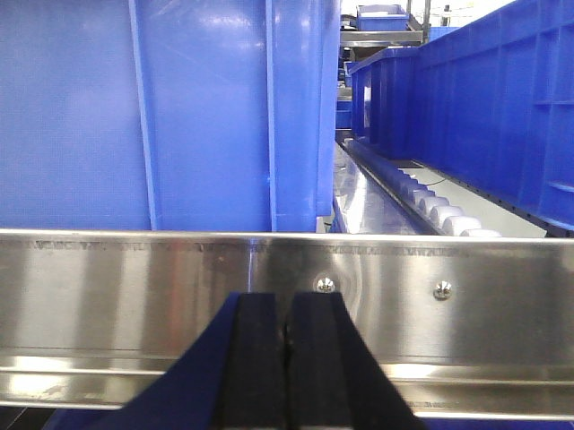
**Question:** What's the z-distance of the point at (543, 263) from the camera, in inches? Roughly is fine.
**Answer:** 9 in.

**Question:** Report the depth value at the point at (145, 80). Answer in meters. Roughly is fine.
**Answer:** I'd say 0.23 m.

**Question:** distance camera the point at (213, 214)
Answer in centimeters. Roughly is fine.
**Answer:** Roughly 23 cm from the viewpoint.

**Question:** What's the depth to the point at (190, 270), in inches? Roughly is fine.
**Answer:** It's roughly 9 in from the lens.

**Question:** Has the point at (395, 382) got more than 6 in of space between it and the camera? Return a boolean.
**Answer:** True

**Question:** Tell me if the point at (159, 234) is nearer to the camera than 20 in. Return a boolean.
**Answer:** True

